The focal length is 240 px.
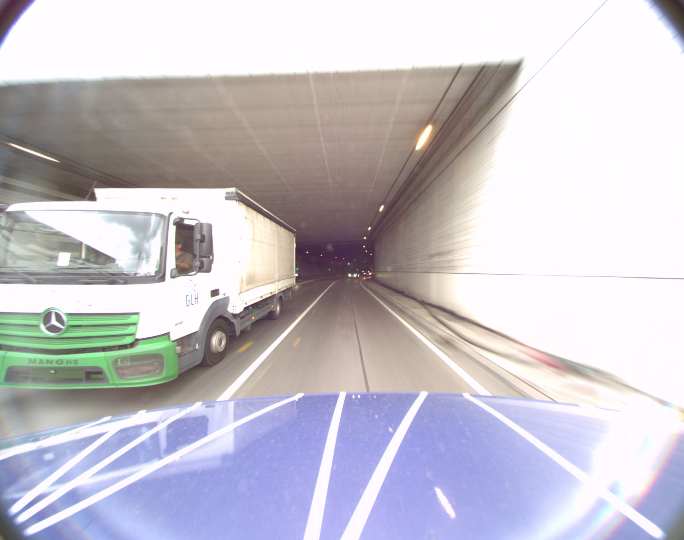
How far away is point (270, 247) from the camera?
6384 millimetres

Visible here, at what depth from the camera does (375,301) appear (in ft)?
40.1

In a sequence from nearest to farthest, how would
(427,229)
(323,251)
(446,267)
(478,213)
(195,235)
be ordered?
(195,235) → (478,213) → (446,267) → (427,229) → (323,251)

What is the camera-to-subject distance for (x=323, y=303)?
39.4 ft

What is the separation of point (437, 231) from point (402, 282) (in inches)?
233

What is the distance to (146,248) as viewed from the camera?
4.20 meters

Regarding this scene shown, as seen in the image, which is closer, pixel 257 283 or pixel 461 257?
pixel 257 283

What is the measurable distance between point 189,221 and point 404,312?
7093 mm

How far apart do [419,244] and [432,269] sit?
78.3 inches

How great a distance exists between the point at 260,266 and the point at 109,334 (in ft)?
10.2

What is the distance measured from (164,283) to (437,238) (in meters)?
8.06

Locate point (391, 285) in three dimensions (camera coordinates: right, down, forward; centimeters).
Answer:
(353, 94, 1751)

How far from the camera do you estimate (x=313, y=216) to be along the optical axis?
54.6ft

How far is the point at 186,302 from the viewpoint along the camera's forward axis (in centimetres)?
326

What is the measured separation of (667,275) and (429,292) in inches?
278

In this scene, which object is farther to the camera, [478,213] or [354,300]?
[354,300]

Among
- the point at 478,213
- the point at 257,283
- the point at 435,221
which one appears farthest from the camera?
the point at 435,221

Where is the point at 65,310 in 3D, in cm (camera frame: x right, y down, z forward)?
(-313, 43, 270)

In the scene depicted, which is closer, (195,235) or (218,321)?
(195,235)

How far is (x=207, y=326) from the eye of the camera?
3.71m

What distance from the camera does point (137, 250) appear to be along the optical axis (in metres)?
4.21

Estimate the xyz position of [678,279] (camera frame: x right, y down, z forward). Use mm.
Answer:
(3232, 64, 2313)

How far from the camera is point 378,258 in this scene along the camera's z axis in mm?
25927
